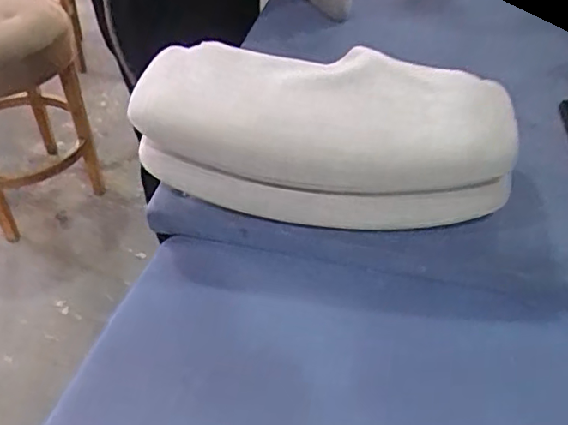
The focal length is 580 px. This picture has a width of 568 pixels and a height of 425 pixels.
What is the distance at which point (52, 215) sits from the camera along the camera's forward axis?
1943 mm

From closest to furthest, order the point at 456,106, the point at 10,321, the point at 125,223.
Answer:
the point at 456,106 < the point at 10,321 < the point at 125,223

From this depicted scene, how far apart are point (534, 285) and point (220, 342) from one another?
0.35 metres

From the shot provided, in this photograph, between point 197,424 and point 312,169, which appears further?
point 312,169

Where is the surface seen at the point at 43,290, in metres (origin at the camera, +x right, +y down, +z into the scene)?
(-0.672, 0.217, 1.625)

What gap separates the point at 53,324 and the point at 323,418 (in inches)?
46.33

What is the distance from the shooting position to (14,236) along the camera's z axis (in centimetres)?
186.4

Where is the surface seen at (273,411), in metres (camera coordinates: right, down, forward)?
(-0.010, 0.194, 0.565)

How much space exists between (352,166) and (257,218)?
0.464ft

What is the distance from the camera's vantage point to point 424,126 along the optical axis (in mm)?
616

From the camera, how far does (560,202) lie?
67.2 centimetres

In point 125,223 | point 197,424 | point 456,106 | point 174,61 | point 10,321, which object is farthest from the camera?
point 125,223

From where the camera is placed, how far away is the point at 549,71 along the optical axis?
89.6cm

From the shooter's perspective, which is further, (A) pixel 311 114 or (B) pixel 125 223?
(B) pixel 125 223

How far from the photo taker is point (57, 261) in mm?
1723

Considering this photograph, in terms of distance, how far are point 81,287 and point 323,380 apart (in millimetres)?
1205

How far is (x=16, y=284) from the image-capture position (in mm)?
1663

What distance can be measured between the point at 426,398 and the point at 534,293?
0.580 feet

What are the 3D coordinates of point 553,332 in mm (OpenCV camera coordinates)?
(283, 125, 610)

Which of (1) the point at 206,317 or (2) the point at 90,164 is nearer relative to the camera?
(1) the point at 206,317

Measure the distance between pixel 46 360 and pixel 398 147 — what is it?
1192 millimetres

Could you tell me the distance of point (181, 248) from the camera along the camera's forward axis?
0.72m

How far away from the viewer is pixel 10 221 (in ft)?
5.94
